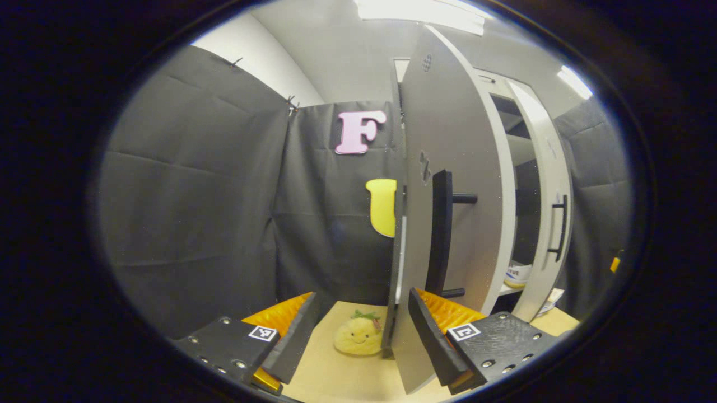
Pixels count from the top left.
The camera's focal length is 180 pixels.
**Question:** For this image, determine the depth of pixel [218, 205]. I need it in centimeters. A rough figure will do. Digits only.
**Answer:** 61

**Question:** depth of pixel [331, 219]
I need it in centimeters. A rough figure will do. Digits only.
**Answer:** 99

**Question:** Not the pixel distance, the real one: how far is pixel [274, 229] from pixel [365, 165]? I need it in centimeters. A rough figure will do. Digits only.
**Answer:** 71

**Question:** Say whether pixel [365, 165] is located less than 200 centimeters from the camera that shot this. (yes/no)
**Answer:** Yes.

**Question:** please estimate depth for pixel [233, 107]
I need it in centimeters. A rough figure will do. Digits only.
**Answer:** 61

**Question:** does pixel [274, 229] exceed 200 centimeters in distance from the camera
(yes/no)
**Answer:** No.

